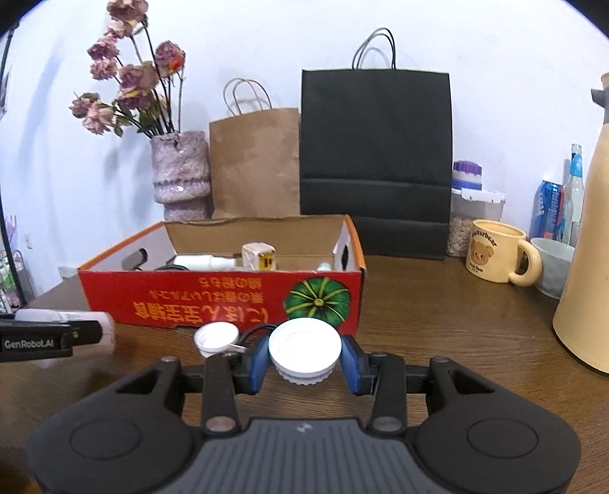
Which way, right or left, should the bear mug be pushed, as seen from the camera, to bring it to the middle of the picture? left
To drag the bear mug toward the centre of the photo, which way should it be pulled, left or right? left
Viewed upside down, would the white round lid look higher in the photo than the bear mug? yes
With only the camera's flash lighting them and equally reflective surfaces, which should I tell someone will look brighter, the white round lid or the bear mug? the white round lid
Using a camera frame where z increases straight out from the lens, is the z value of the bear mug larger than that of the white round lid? yes
